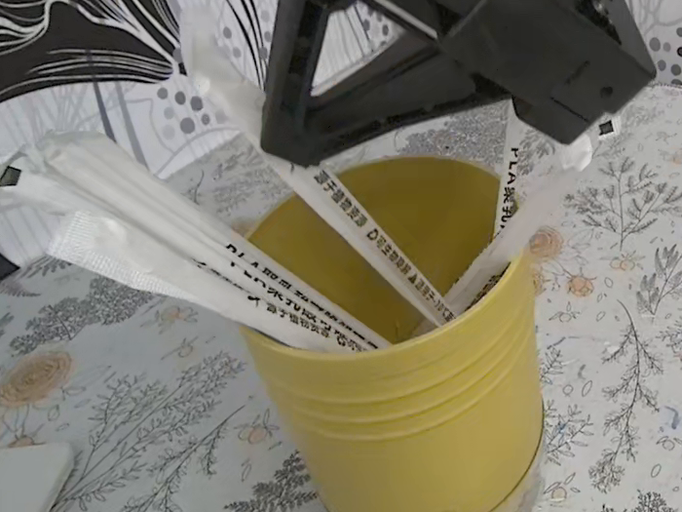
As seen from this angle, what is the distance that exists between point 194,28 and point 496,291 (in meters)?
0.535

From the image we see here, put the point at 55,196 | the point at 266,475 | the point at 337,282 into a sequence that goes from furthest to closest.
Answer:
the point at 266,475 > the point at 337,282 > the point at 55,196

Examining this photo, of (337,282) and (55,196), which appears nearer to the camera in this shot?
(55,196)

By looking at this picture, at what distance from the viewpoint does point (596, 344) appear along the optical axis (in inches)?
15.63

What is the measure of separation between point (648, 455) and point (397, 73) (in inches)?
10.18

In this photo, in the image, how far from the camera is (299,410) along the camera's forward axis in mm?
258

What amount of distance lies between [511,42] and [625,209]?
1.340 ft

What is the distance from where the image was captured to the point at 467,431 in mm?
258

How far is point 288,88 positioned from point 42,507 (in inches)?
12.32

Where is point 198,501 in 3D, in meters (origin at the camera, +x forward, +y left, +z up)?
(0.407, 0.063, -0.116)

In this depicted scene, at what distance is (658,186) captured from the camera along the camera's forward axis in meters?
0.489

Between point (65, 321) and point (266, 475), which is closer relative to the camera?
point (266, 475)

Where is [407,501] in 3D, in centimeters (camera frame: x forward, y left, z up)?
(27.8, -3.0, -8.9)

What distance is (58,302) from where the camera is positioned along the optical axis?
570mm

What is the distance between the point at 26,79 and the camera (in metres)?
0.615

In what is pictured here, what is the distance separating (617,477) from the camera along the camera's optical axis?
33.3cm

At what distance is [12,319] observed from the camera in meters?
0.567

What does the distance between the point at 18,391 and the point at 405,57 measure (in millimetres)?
401

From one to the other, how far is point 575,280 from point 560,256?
0.026 meters

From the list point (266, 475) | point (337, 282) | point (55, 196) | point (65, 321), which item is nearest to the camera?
point (55, 196)

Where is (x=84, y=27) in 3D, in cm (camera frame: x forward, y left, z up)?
(62.8, 19.1, 17.7)

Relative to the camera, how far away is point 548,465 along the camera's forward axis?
35.1 centimetres

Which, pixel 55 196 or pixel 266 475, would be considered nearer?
pixel 55 196
